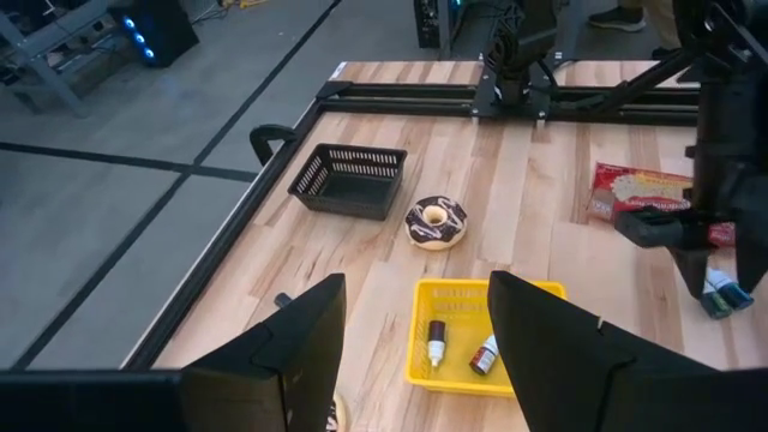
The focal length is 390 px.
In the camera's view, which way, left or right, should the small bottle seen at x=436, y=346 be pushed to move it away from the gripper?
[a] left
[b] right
b

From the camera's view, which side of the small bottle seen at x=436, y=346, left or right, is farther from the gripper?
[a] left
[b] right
b

